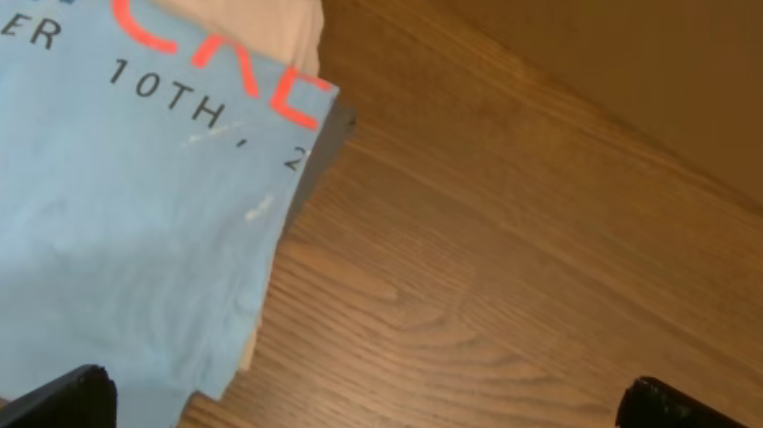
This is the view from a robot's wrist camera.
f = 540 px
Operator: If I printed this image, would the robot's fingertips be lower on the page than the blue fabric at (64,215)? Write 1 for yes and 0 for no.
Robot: 1
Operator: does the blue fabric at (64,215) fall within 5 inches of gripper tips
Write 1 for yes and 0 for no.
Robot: 0
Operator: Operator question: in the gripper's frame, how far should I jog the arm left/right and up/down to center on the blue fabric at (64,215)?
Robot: 6.0 inches left and 1.9 inches down
